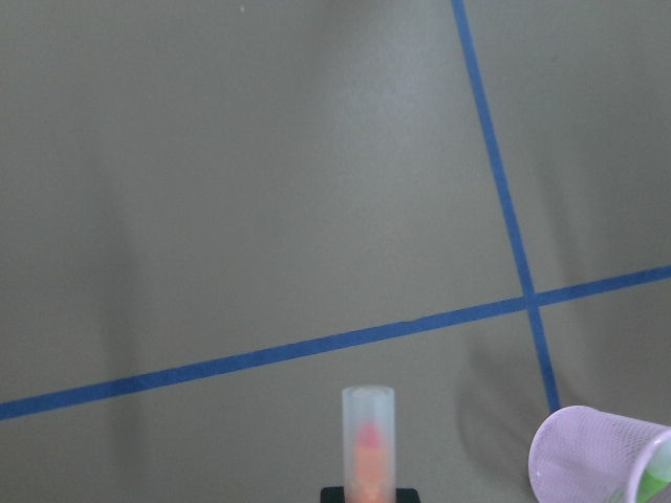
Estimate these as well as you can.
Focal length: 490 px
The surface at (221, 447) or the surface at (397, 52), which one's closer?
The surface at (221, 447)
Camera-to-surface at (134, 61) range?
Approximately 33.7 centimetres
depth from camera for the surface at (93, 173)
Approximately 32.2 centimetres
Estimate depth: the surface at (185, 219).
Approximately 32.9 centimetres
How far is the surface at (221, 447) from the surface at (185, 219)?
Approximately 15.2 centimetres
